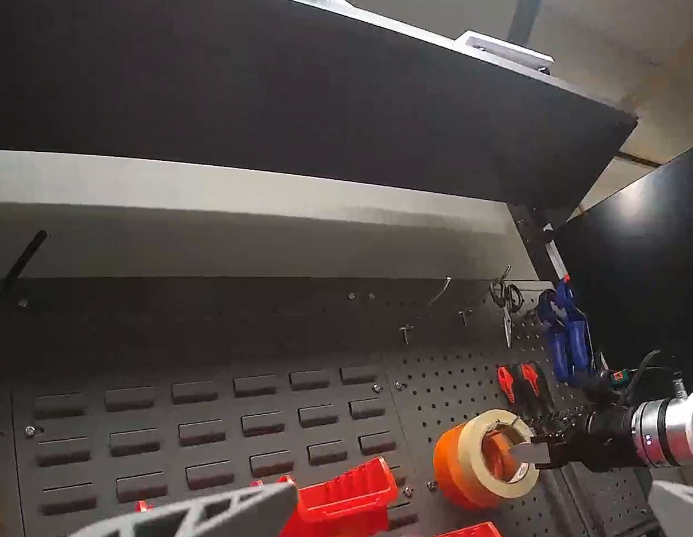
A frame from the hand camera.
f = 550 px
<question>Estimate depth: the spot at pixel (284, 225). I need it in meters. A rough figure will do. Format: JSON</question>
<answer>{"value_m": 1.01}</answer>
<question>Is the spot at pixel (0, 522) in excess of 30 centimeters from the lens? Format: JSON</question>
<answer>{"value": true}</answer>
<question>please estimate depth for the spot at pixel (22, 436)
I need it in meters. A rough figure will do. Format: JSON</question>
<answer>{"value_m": 0.57}</answer>
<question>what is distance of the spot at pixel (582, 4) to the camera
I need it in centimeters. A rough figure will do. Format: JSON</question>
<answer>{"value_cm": 226}</answer>
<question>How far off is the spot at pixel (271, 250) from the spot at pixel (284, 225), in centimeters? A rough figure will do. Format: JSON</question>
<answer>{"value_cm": 7}</answer>
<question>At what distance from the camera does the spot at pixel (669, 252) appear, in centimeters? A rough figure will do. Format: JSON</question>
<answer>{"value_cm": 75}</answer>
